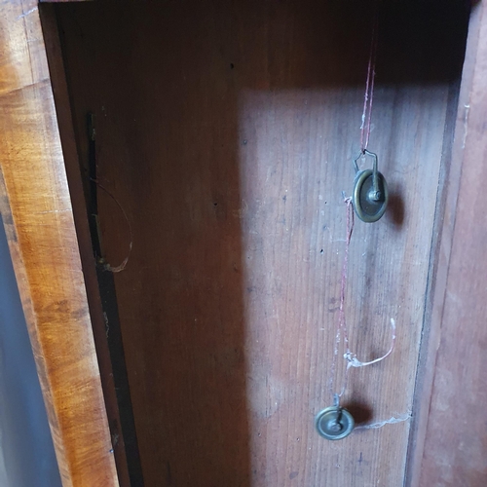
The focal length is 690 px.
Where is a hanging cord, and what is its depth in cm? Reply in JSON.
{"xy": [343, 319], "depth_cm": 69.5}
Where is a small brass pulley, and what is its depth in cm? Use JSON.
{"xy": [369, 191], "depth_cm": 63.2}
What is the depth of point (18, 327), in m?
0.740
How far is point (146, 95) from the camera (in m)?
0.618
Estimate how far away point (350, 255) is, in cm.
67.5
